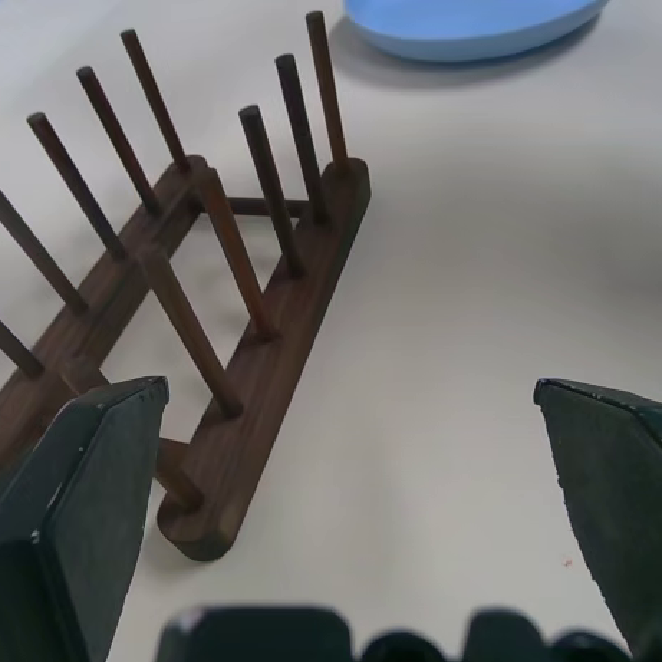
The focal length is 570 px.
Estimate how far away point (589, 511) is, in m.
0.089
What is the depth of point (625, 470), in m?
0.079
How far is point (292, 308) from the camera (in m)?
0.215
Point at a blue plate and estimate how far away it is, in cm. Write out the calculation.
Position in the image: (415, 29)
Edge pixels: (359, 30), (573, 30)
Span in the image = 573 - 359 = 214 px
Actual span: about 12.1 cm
Distance = focal length * actual span / span in the image = 570 * 12.1 / 214 = 32.2 cm
